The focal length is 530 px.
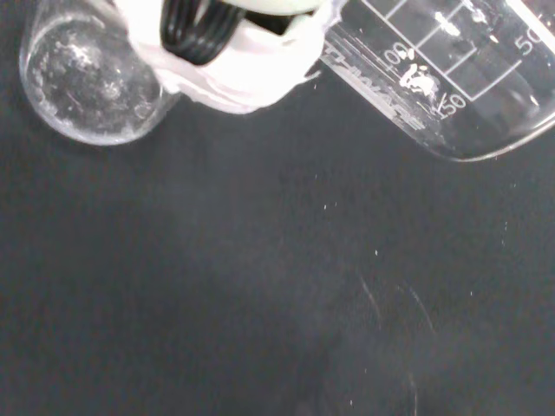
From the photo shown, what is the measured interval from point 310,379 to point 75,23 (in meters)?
0.201

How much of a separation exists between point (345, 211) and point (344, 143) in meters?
0.043

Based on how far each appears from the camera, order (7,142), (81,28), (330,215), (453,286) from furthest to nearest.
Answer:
(453,286), (330,215), (81,28), (7,142)

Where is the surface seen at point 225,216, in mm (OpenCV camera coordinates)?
(-27, 4, 262)

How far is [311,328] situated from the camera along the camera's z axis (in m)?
0.272

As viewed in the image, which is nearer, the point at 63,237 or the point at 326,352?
the point at 63,237

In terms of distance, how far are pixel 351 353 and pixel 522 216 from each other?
0.189 meters

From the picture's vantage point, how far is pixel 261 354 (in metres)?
0.254

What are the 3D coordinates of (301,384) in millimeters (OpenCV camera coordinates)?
(10, 86, 261)

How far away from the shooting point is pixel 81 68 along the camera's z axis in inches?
9.37

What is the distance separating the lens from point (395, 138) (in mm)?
339

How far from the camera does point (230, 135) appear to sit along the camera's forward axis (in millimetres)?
274

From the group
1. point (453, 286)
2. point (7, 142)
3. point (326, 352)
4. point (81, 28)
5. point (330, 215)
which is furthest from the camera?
point (453, 286)

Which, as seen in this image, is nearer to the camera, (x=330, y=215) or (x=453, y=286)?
(x=330, y=215)

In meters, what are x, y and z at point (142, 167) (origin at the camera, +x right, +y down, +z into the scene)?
(-0.063, -0.019, 0.245)

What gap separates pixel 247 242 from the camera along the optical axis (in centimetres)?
26.4

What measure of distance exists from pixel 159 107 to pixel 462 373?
0.762 feet

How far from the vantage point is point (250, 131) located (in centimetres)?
28.1

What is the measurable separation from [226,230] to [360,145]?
0.108 metres

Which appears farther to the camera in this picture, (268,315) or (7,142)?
(268,315)

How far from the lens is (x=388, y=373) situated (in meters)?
0.291

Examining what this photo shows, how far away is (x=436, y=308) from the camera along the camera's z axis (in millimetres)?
321

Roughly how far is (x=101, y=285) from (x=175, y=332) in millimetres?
38
